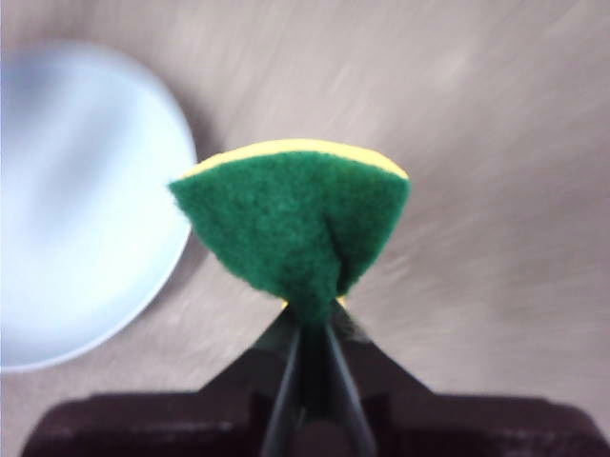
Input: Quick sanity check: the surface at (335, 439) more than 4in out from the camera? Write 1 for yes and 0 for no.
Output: 0
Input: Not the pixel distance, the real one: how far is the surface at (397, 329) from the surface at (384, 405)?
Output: Approximately 189mm.
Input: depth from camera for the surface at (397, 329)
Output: About 243mm.
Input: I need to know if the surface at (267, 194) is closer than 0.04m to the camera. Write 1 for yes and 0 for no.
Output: 0
